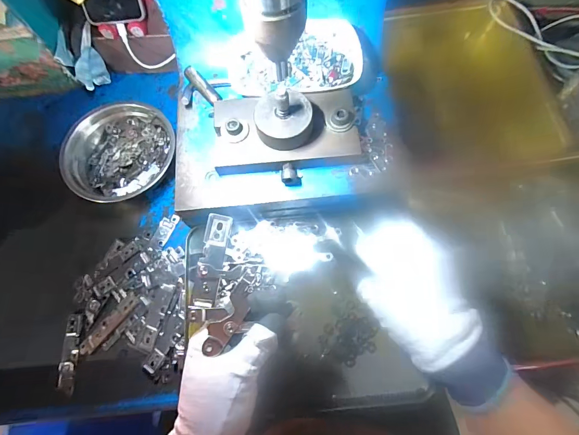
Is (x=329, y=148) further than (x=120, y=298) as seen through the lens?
No

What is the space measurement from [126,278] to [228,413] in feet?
0.823

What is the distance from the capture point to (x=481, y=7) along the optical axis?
482 mm

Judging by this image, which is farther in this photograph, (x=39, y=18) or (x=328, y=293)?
(x=39, y=18)

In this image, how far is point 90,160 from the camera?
0.457 m

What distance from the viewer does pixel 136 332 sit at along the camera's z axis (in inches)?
15.65

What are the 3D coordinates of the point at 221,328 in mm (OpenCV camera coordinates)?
(-55, 89, 264)

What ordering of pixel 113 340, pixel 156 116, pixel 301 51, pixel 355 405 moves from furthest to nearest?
1. pixel 156 116
2. pixel 113 340
3. pixel 301 51
4. pixel 355 405

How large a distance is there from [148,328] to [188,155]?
21.2cm

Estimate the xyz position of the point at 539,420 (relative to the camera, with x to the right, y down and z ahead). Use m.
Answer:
(0.215, 0.174, 0.283)

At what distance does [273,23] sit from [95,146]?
365 mm

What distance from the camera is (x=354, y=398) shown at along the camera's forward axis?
1.083 feet

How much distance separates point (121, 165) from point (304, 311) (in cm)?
31.5

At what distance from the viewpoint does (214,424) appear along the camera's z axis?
233mm

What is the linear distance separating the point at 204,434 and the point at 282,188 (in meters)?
0.225

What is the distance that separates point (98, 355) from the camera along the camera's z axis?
400 millimetres

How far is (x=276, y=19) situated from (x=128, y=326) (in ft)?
1.219

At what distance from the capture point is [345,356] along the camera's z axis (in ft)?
1.122

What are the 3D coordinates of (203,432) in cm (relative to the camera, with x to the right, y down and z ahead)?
(-6.1, 15.1, 23.2)

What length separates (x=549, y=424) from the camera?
0.281m

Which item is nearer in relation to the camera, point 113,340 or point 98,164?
point 113,340

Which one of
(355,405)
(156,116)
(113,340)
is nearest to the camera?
(355,405)

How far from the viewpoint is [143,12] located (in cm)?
44.3
